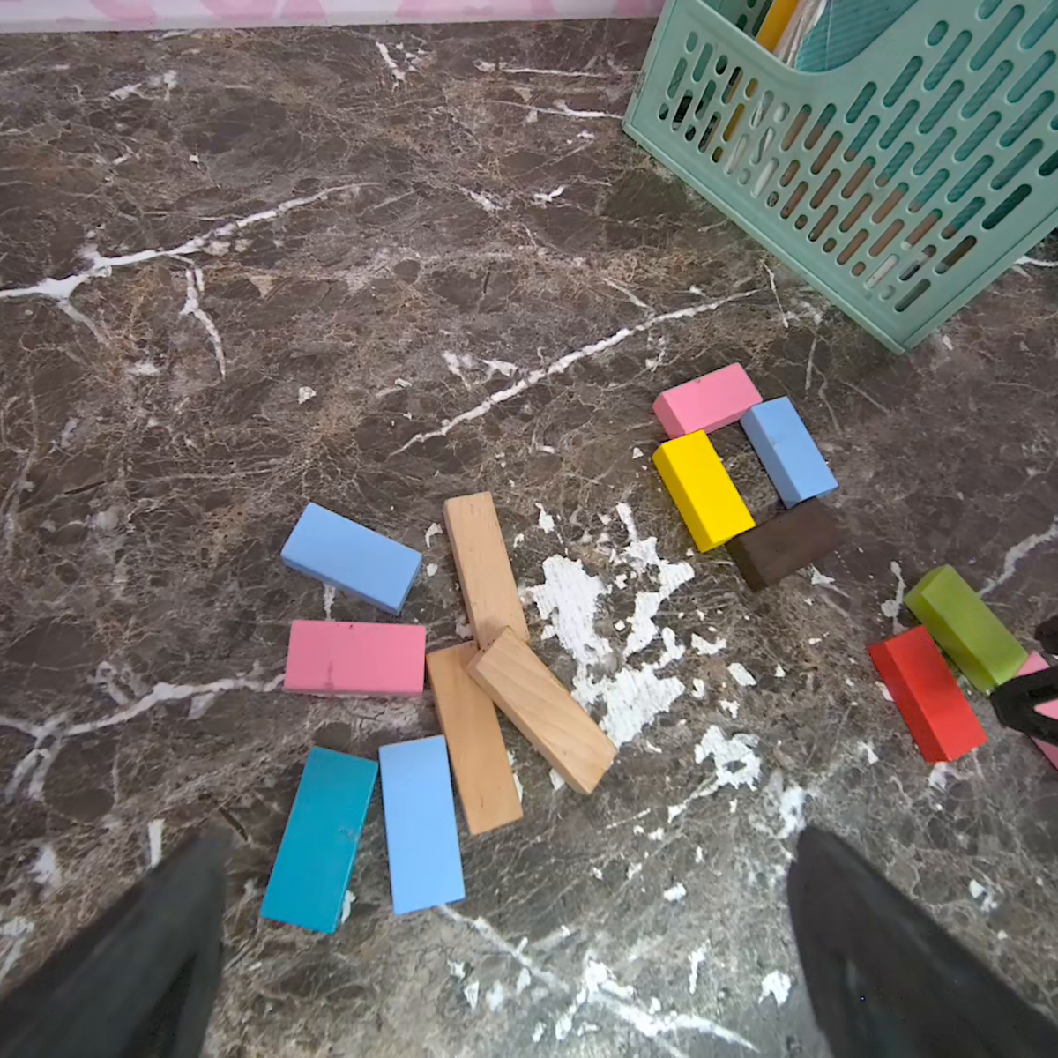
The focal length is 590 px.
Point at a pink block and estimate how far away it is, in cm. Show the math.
Pixel: (345, 655)
Edges: (287, 656), (423, 661)
Span in pixels = sqrt((423 - 287)^2 + (661 - 656)^2) = 136 px
True span ≈ 6.0 cm
Depth = focal length * true span / span in pixels = 590 * 6.0 / 136 = 26.0 cm
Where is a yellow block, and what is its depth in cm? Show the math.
Pixel: (691, 468)
Edges: (677, 438), (728, 540)
Span in pixels = sqrt((728 - 677)^2 + (540 - 438)^2) = 114 px
True span ≈ 6.0 cm
Depth = focal length * true span / span in pixels = 590 * 6.0 / 114 = 31.1 cm
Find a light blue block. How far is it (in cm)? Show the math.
Pixel: (332, 548)
Edges: (293, 531), (410, 585)
Span in pixels = sqrt((410 - 293)^2 + (585 - 531)^2) = 129 px
True span ≈ 6.1 cm
Depth = focal length * true span / span in pixels = 590 * 6.1 / 129 = 27.9 cm
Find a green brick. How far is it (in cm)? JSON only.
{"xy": [956, 614], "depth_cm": 31.3}
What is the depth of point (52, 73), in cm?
37.4
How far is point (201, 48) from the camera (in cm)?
40.4
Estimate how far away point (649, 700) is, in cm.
29.5
